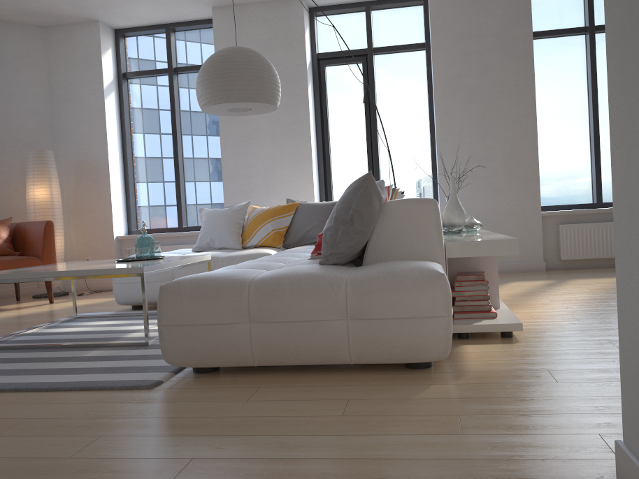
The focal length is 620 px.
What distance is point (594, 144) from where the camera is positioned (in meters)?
6.41

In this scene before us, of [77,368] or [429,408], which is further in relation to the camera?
[77,368]

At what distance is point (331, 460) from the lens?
1660 mm

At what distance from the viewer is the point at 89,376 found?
2755 mm

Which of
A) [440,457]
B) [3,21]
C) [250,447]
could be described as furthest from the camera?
[3,21]

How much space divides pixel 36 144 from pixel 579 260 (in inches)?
235

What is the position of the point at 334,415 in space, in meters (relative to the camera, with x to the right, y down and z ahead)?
(0.05, 0.58, 2.04)

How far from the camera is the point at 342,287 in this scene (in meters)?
2.54

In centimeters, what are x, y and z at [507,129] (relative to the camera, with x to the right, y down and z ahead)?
(189, -111, 623)

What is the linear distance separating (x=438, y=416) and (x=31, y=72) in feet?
21.5

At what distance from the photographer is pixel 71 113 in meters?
6.99

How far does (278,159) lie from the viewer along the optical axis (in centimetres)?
663

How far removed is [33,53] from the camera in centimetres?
693

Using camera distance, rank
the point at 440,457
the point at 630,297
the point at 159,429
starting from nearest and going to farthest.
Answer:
1. the point at 630,297
2. the point at 440,457
3. the point at 159,429

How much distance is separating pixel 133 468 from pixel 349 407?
0.74 metres

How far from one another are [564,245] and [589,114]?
147 cm

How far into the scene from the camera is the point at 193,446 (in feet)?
6.01

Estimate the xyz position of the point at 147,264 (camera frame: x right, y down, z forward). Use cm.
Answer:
(-101, 15, 365)

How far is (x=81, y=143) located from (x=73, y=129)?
19 cm

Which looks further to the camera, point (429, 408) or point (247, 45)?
point (247, 45)

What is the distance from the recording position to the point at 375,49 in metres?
6.80

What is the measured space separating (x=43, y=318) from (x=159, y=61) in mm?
3605

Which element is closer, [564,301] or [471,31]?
[564,301]
